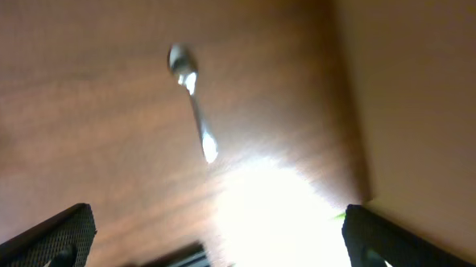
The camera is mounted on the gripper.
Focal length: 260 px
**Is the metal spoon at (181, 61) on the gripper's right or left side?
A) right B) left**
B) left

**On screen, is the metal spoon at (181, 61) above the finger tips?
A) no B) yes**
B) yes

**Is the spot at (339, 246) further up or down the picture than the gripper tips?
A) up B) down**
B) down

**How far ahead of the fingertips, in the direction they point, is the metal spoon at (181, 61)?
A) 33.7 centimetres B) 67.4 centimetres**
A) 33.7 centimetres

